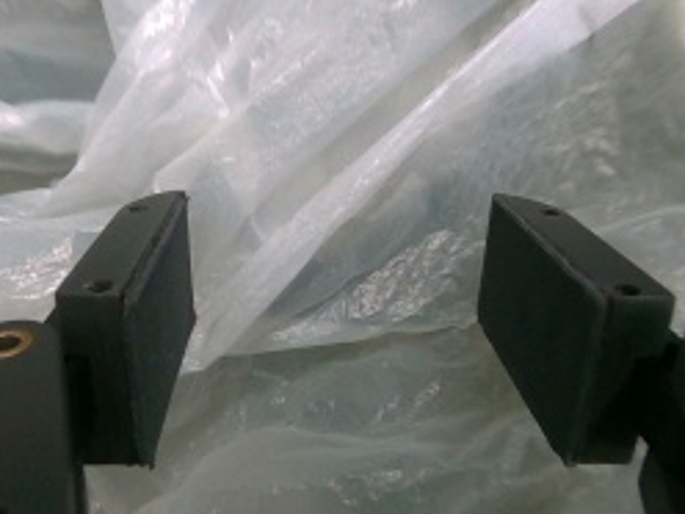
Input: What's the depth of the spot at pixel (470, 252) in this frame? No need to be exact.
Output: About 17 centimetres.
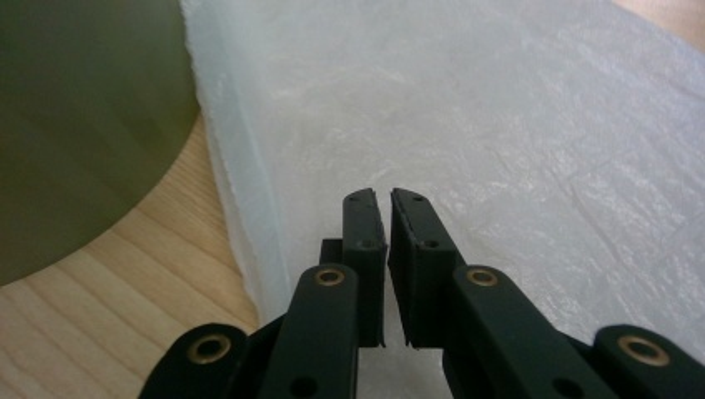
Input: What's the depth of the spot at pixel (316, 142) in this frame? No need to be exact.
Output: About 15 centimetres.
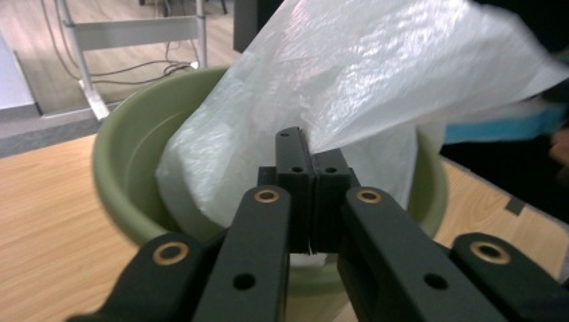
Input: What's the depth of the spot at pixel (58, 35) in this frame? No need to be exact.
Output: About 227 centimetres.
